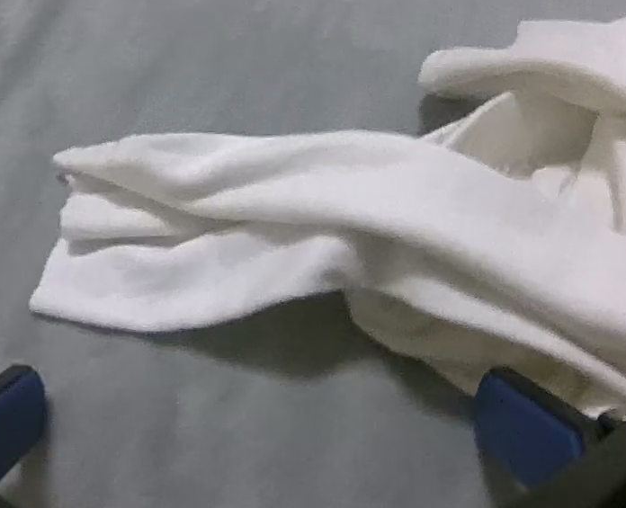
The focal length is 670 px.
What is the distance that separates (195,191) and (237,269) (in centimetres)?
2.2

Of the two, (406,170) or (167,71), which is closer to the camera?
(406,170)

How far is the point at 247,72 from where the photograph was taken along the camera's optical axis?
0.219 metres

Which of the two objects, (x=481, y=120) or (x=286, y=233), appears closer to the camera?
(x=286, y=233)

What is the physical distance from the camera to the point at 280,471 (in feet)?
0.471

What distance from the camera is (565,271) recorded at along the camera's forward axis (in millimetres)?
131

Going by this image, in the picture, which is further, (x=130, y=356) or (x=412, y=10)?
(x=412, y=10)

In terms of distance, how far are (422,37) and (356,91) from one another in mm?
43

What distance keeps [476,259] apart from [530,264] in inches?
0.44

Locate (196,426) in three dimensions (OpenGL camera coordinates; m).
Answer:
(-0.026, -0.039, -0.148)

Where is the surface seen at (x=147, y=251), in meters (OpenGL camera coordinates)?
(-0.042, 0.000, -0.168)

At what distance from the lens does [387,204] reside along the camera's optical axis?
0.448 ft

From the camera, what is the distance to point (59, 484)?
13.6 cm

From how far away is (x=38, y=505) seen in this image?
0.435 feet

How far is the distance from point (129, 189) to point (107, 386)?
2.05 inches

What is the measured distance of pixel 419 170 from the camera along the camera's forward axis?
140 millimetres

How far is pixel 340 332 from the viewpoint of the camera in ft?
0.541

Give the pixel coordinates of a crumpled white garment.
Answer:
(579,210)
